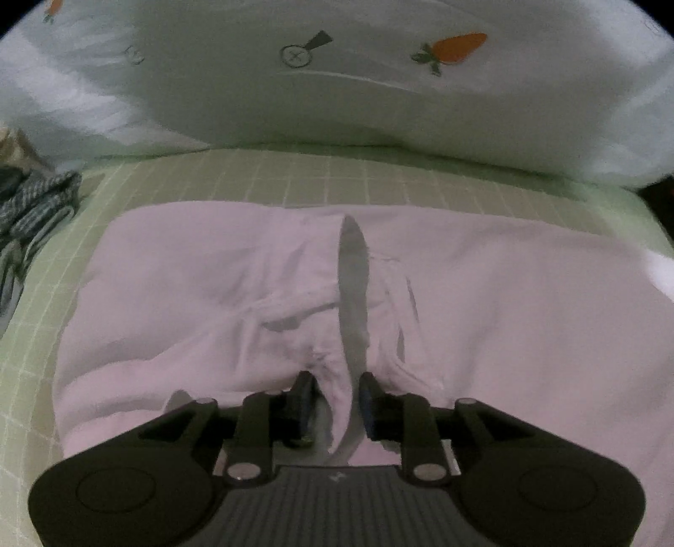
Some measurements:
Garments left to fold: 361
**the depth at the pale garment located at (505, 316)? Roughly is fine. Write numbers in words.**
nine inches

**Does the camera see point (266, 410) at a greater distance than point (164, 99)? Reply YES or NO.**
NO

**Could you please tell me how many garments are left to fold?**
361 garments

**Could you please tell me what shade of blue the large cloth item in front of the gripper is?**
It's pale pink, not blue.

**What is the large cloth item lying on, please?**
A light green gridded fabric surface

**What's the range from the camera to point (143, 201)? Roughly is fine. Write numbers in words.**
twelve inches

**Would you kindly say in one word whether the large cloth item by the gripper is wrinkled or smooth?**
Wrinkled

